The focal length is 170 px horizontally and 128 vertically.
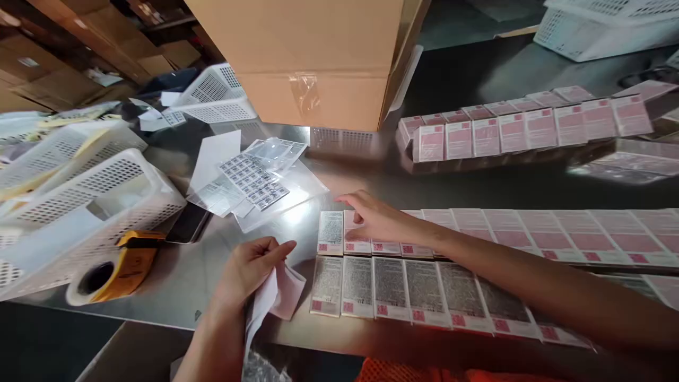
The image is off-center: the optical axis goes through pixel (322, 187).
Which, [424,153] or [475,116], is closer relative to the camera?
[424,153]

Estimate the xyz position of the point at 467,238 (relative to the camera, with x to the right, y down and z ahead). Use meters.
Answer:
(0.173, 0.081, 0.200)

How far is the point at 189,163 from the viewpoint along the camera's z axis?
75.5 cm

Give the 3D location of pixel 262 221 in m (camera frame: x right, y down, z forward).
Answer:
(-0.144, 0.106, 0.399)

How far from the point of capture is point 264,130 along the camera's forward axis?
0.687 metres

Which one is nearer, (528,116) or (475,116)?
(528,116)

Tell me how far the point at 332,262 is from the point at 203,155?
0.628 meters

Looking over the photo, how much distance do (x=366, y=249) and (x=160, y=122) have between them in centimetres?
106.8

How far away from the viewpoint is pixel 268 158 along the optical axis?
507 millimetres

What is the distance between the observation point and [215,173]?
51.7 cm

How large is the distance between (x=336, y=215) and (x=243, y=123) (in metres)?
0.659

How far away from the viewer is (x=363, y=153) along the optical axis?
1.848 ft

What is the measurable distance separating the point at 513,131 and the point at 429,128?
6.41 inches

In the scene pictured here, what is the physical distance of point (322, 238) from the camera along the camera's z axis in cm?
30.8

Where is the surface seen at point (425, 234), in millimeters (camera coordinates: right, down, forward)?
(127, 77, 207)

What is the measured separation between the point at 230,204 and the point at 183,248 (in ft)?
0.772

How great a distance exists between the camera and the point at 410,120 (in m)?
0.428

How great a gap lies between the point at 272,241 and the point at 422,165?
0.406 metres

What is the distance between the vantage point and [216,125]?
718 millimetres

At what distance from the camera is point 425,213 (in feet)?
0.988
